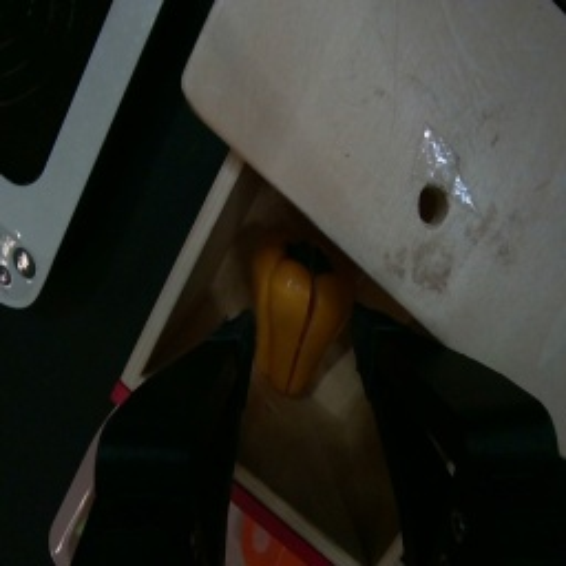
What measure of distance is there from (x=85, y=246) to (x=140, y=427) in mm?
149

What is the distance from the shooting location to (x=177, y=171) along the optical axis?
0.611ft

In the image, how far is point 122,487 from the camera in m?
0.070

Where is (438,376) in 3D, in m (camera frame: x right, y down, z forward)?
(0.038, 0.018, 0.086)

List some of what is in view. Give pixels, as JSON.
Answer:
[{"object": "drawer", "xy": [301, 443]}, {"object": "yellow pepper", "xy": [290, 321]}]

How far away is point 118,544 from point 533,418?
85mm

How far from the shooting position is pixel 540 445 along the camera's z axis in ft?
0.232

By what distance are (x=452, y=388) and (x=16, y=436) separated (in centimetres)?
24.6

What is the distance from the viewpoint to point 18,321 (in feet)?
0.651

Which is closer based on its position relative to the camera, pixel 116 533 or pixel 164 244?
pixel 116 533

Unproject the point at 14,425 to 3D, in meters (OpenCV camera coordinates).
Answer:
(-0.164, 0.066, 0.208)

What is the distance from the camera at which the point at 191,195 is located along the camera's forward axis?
0.188 m

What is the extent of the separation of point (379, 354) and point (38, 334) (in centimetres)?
19.4

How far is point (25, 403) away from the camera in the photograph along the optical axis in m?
0.206

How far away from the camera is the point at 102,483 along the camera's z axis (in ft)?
0.229

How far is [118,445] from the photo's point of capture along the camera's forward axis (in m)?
0.071

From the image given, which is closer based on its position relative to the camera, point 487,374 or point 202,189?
point 487,374
